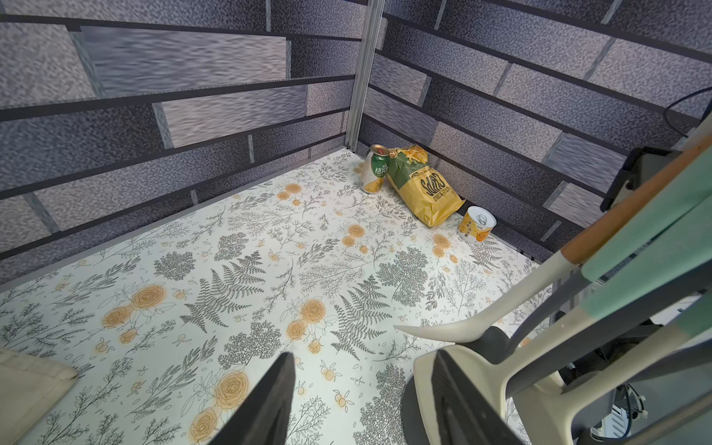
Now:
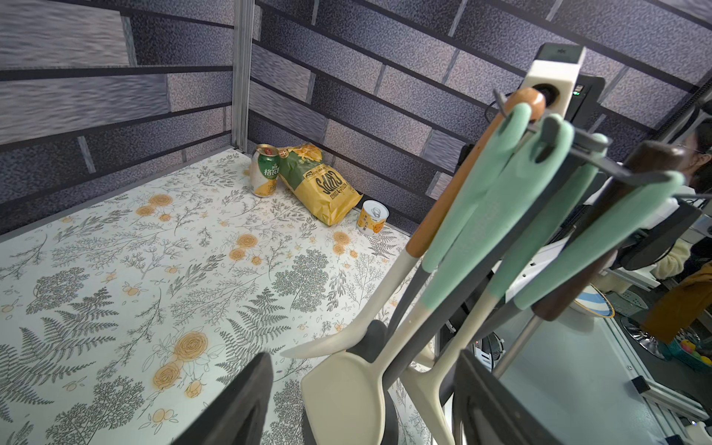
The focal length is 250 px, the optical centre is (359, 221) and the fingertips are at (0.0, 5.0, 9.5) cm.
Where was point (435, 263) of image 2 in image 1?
[601, 272]
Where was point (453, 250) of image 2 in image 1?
[641, 256]
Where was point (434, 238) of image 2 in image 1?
[605, 245]
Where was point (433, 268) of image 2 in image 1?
[596, 277]
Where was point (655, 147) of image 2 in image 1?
out of view
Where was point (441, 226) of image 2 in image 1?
[618, 232]
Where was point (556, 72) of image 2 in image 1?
out of view
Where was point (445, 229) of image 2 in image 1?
[626, 235]
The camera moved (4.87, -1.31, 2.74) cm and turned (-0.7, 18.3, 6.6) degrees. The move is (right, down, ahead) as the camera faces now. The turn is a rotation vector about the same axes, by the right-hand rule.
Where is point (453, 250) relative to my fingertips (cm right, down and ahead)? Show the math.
Same point in image 1: (641, 256)
Lens distortion: small
With the camera's turn undone = (641, 256) rotated by (0.7, -18.3, -6.6) degrees = (505, 224)
Disparity in x = 505 - 453 = 52 px
Pixels from centre = 505 - 359 = 146 px
Depth = (focal length × move right - pixels from centre × move ahead) / disparity = (250 × 4.87 - 146 × 2.74) / 52 = (1217.5 - 400.04) / 52 = 817.46 / 52 = 15.7 cm
Right of the camera = (x - centre x) × depth / focal length = (453 - 359) × 15.7 / 250 = 5.9 cm
Down from the camera = (y - centre y) × depth / focal length = (250 - 221) × 15.7 / 250 = 1.8 cm
From the fingertips = (right, down, depth) - fingertips = (5.9, 1.8, 15.7) - (0.0, 5.0, 9.5) = (5.9, -3.2, 6.2) cm
If I closed now, would that point be between the fingertips? no
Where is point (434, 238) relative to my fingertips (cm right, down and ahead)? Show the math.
Same point in image 1: (605, 245)
Lens distortion: small
With the camera's turn undone = (605, 245) rotated by (0.7, -18.3, -6.6) degrees = (483, 219)
Disparity in x = 483 - 434 = 49 px
Pixels from centre = 483 - 359 = 124 px
Depth = (focal length × move right - pixels from centre × move ahead) / disparity = (250 × 4.87 - 124 × 2.74) / 49 = (1217.5 - 339.76) / 49 = 877.74 / 49 = 17.9 cm
Right of the camera = (x - centre x) × depth / focal length = (434 - 359) × 17.9 / 250 = 5.4 cm
Down from the camera = (y - centre y) × depth / focal length = (238 - 221) × 17.9 / 250 = 1.2 cm
From the fingertips = (right, down, depth) - fingertips = (5.4, 1.2, 17.9) - (0.0, 5.0, 9.5) = (5.4, -3.8, 8.4) cm
If I closed now, would that point be between the fingertips? no
